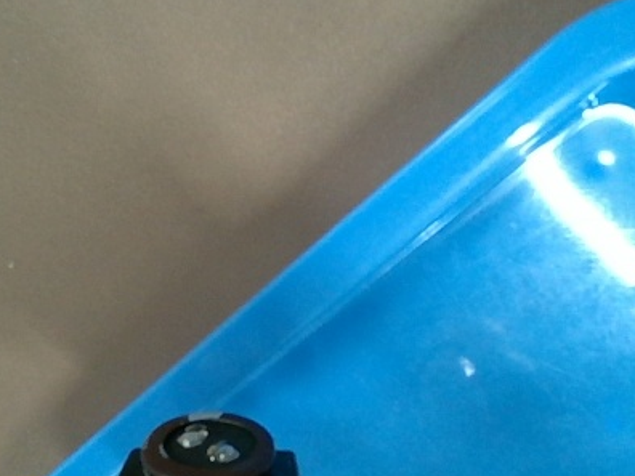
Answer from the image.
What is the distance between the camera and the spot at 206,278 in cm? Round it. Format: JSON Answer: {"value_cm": 18}
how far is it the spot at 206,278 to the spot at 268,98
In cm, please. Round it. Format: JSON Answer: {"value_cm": 5}
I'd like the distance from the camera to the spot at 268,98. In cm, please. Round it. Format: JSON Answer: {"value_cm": 17}
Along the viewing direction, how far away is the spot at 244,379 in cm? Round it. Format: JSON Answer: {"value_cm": 16}
